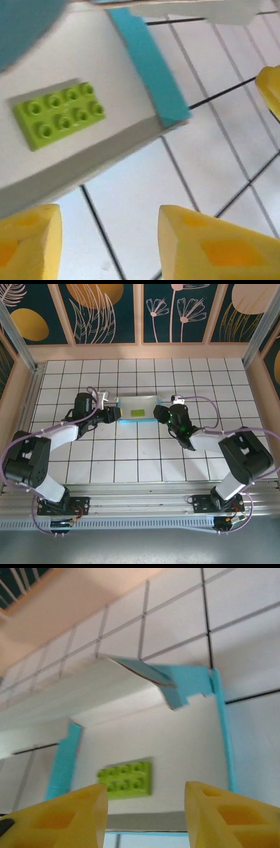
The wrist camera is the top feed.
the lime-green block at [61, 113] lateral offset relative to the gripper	0.032 m to the left
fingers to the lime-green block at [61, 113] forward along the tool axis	0.131 m
